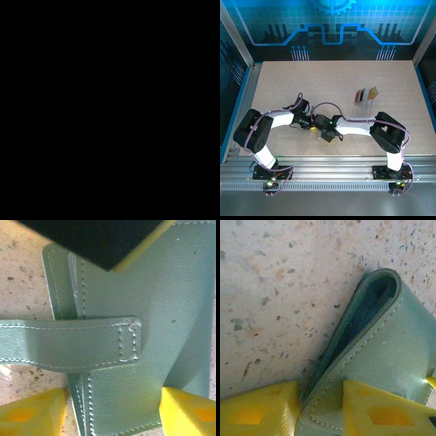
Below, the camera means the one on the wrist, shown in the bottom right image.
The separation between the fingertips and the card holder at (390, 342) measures 4 centimetres.
